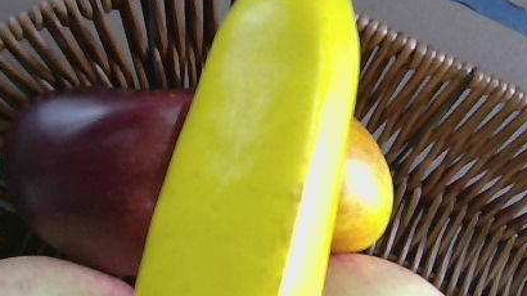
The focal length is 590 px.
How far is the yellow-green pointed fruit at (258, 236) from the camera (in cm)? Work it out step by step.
True span ≈ 4.0 cm
Endpoints: (153, 218), (328, 249)
Apparent span = √((328 − 153)² + (249 − 218)²) = 178 px
Distance from the camera = focal length × true span ÷ apparent span = 590 × 4.0 ÷ 178 = 13.3 cm
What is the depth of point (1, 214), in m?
0.205
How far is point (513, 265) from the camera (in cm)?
23.2
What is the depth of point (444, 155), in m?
0.217
